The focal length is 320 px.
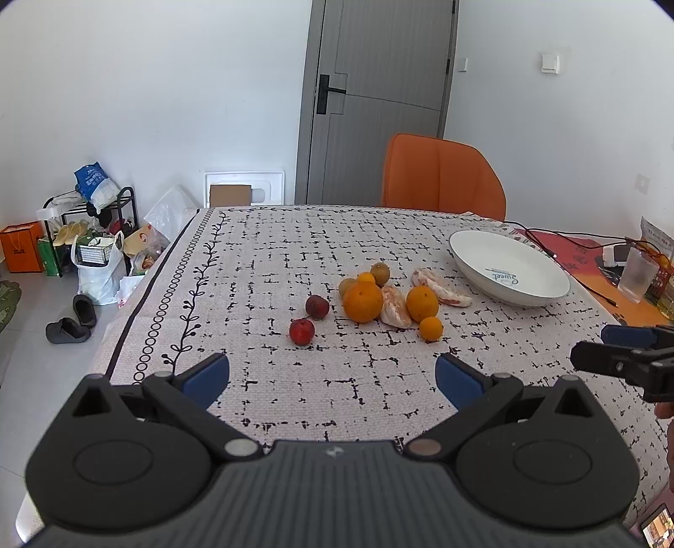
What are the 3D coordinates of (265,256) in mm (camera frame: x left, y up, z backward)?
(94, 33, -420)

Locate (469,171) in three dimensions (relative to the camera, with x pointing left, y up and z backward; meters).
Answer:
(-0.455, 0.369, -0.940)

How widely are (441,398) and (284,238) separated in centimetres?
33.1

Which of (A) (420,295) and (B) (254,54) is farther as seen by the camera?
(B) (254,54)

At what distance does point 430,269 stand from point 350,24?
166.2 cm

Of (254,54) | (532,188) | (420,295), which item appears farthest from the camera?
(254,54)

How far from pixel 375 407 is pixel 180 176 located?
1.80 meters

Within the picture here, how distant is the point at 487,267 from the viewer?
0.46m

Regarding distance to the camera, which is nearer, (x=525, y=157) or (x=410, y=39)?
(x=525, y=157)

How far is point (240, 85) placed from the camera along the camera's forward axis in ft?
4.64

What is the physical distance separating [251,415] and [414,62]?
195.9cm

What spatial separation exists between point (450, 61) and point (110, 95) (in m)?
2.05

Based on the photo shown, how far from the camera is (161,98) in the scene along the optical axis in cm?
133.8

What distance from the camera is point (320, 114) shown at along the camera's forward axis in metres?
1.58

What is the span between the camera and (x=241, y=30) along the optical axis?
1235mm

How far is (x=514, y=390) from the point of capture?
0.253 feet

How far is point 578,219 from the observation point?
0.87m

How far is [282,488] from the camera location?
0.05 meters

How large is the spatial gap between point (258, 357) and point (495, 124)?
1564 mm

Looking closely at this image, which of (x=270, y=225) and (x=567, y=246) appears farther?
(x=567, y=246)

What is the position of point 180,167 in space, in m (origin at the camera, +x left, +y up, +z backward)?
(0.892, 0.656, -1.579)

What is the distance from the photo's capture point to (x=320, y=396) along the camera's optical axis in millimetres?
237

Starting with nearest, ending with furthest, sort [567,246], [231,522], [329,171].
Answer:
[231,522] < [567,246] < [329,171]
